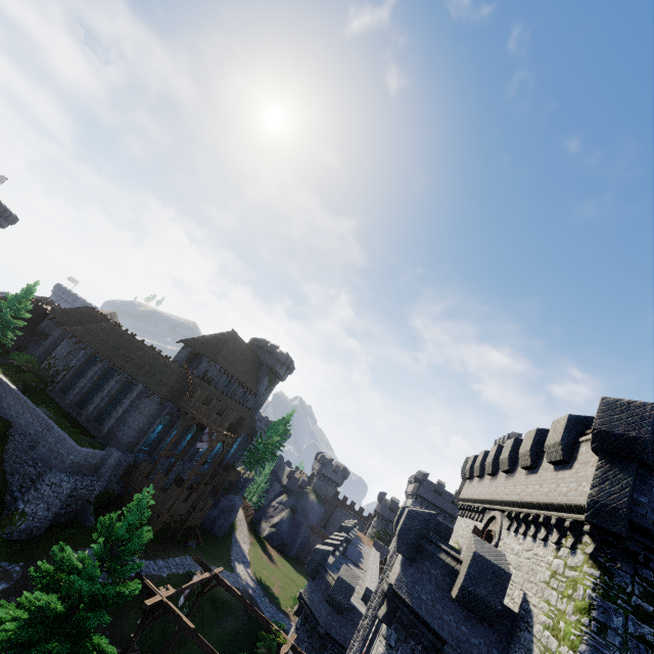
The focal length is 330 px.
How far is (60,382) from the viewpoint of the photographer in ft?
112

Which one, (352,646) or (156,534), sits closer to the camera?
(352,646)

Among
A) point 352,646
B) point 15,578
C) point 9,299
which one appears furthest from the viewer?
point 9,299

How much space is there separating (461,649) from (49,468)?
1170 inches

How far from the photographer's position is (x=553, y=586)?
10.4m

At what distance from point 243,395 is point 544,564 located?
46.8m

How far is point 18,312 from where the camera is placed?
3522 cm

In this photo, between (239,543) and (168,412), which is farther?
(239,543)

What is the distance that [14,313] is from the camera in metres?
35.4

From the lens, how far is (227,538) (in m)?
49.4

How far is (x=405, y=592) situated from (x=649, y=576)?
8.51 metres

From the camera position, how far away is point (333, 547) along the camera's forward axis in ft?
92.8

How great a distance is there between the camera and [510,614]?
11562mm

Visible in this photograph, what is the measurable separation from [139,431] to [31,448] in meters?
7.84

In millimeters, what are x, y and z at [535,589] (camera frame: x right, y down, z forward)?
(7184, 9011, 11242)

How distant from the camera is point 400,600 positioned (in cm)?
1372

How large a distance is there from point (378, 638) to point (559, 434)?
1165 centimetres

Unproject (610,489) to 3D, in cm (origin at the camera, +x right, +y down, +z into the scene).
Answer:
(810, 465, 934)

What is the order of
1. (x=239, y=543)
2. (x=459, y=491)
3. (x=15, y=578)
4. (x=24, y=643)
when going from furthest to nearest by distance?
(x=239, y=543) > (x=459, y=491) > (x=15, y=578) > (x=24, y=643)

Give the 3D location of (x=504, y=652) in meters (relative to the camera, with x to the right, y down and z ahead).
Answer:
(6.05, 11.11, 11.16)

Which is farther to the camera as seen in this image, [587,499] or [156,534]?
[156,534]

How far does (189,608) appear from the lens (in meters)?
20.4

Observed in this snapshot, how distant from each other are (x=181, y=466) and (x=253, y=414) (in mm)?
16795
